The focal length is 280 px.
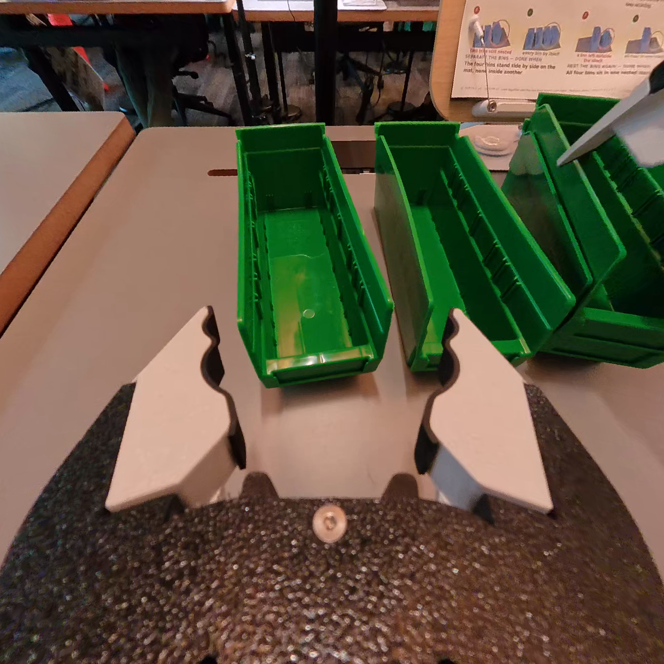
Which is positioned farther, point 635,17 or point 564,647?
point 635,17

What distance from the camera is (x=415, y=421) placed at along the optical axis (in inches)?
9.72

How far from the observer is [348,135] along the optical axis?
53.6cm

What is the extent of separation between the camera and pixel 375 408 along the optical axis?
9.95 inches

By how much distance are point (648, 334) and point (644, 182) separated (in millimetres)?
180

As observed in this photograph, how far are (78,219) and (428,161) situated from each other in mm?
494

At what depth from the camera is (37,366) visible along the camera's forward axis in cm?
26.9

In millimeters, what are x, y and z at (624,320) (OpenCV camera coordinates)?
(224, -9, 213)

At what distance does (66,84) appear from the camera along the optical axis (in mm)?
1691

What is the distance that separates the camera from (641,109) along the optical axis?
0.19m

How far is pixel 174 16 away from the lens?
1.18 meters

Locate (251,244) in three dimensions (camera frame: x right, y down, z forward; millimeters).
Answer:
(-73, -80, 255)

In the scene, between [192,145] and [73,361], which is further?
[192,145]

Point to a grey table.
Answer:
(161,251)

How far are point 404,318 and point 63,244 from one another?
45.2cm

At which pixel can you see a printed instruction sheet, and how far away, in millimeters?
(539, 46), 342 millimeters

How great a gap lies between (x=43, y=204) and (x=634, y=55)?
0.78 metres

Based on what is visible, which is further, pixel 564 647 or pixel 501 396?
pixel 501 396

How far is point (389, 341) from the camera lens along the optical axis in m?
0.29
